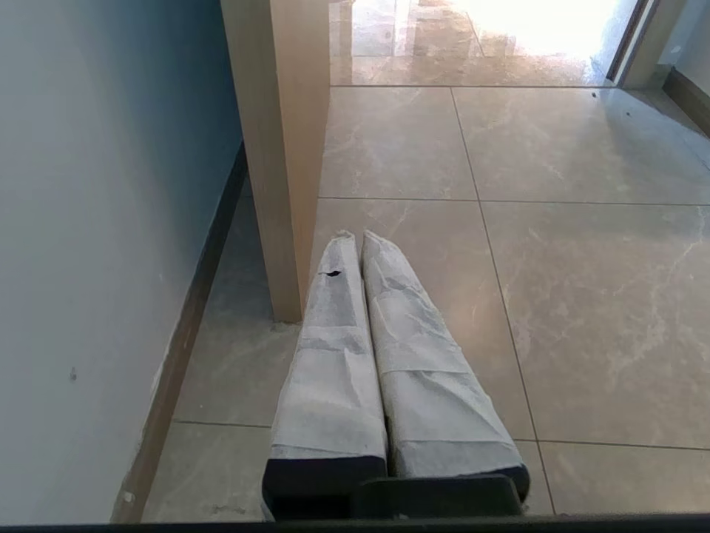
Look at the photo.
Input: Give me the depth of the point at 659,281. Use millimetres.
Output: 1040 mm
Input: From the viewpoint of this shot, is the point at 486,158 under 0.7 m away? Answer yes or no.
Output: no
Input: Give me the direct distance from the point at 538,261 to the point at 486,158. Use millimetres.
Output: 403 mm
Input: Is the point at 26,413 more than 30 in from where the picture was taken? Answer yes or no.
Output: no
